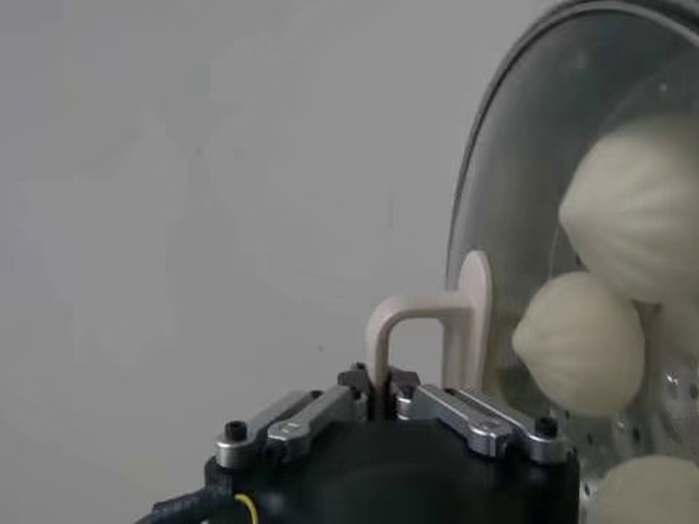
> Please report the distance between the lens and the spot at pixel (64, 79). Tell me briefly.
19.7 inches, roughly.
> Please report the distance between the lens and the baozi at pixel (661, 200). Tell me briefly.
6.8 inches, roughly.
> Please report the distance between the lens and the spot at pixel (311, 147). Tell me briefly.
20.7 inches, roughly.
> Please report the distance between the lens and the spot at pixel (195, 43). Tell me briefly.
20.0 inches, roughly.
